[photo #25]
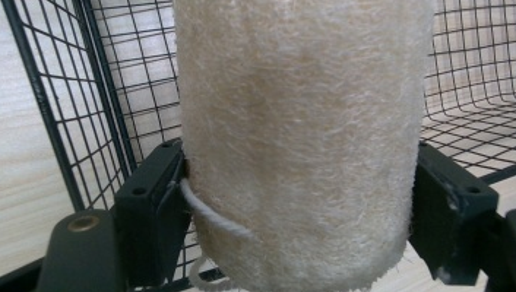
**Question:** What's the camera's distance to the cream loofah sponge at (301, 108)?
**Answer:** 5.8 centimetres.

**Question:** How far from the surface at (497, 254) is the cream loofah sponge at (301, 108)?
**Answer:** 5.1 centimetres.

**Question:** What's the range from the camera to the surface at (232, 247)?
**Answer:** 7.2 centimetres.

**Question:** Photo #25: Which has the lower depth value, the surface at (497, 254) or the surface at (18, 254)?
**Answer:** The surface at (497, 254).

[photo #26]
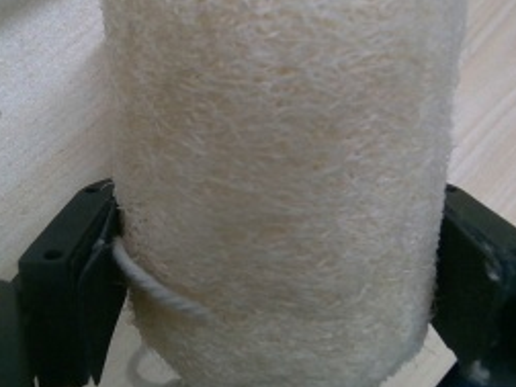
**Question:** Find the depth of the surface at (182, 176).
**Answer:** 6.3 centimetres.

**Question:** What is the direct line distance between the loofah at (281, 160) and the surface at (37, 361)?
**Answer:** 4.9 centimetres.

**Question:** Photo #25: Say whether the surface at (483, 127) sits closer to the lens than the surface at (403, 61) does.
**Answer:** Nope.

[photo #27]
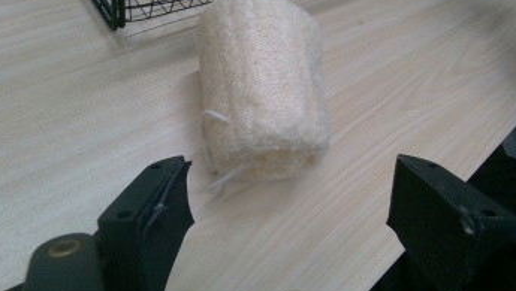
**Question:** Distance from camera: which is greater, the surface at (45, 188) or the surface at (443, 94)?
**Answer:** The surface at (443, 94).

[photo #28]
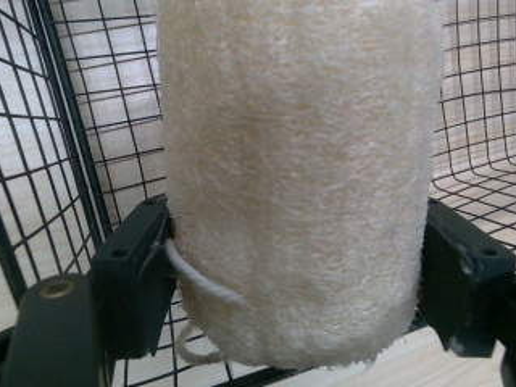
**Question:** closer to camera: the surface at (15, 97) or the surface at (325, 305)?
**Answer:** The surface at (325, 305).

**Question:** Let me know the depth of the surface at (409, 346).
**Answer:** 20.6 centimetres.

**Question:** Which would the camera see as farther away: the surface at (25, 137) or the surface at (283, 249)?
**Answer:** The surface at (25, 137).

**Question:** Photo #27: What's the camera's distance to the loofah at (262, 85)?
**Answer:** 13.8 centimetres.

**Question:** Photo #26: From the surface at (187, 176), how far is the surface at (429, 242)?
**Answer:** 4.1 centimetres.

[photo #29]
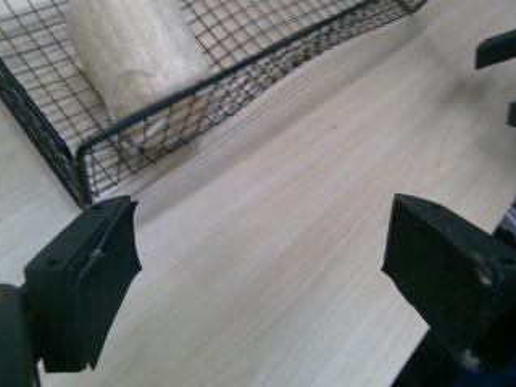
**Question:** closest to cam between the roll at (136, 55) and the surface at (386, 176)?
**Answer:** The roll at (136, 55).

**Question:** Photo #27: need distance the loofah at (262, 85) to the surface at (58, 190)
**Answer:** 10.6 centimetres.

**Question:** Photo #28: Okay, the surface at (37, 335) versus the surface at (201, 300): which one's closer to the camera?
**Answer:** The surface at (37, 335).

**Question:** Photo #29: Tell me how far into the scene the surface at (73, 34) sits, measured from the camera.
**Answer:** 17.9 centimetres.

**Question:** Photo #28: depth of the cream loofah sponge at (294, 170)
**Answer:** 5.9 centimetres.

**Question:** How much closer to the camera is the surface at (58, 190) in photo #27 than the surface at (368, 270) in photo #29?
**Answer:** 10.1 centimetres.

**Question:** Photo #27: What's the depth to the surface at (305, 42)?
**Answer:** 15.4 centimetres.

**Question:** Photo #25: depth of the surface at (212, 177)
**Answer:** 7.0 centimetres.

